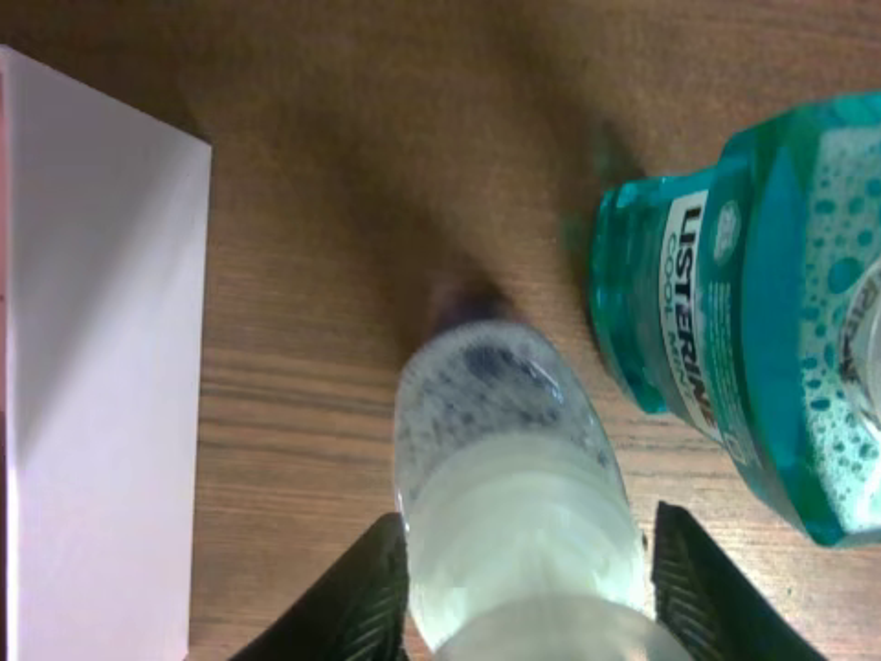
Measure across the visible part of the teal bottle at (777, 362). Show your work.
Real size ≈ 6.9 cm
Edges: (772, 507), (788, 111)
Size in the image = √((788 - 772)² + (507 - 111)²) = 396 px
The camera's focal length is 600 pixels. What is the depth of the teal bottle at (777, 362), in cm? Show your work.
Distance = focal length · real size / size in the image = 600 · 6.9 / 396 = 10.5 cm
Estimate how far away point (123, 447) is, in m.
0.163
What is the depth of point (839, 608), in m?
0.244
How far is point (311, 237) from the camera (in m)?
0.211
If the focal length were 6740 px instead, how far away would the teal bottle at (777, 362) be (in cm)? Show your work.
Distance = focal length · real size / size in the image = 6740 · 6.9 / 396 = 117.4 cm
